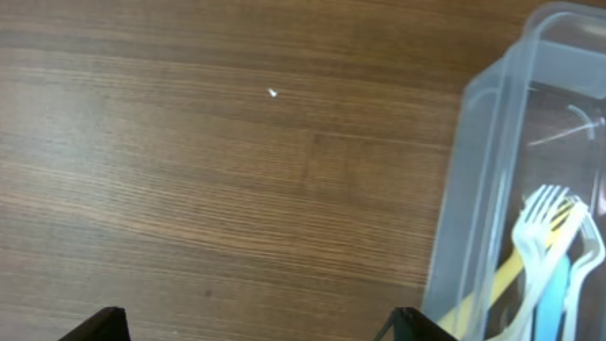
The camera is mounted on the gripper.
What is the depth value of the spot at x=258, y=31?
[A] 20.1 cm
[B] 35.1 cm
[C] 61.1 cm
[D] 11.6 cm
[B] 35.1 cm
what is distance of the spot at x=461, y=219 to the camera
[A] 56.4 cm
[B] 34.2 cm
[B] 34.2 cm
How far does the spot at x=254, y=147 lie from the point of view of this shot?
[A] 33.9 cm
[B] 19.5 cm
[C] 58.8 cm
[A] 33.9 cm
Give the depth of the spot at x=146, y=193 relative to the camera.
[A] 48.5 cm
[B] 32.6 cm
[B] 32.6 cm
